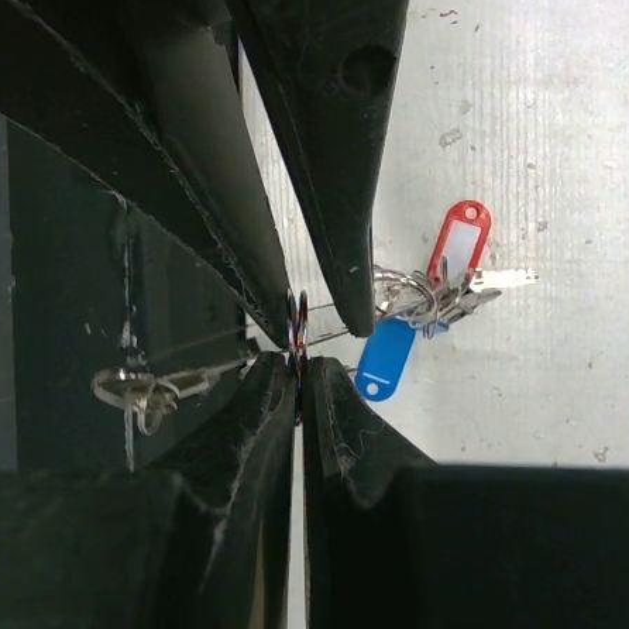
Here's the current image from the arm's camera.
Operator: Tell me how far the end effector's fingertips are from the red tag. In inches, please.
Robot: 7.3 in
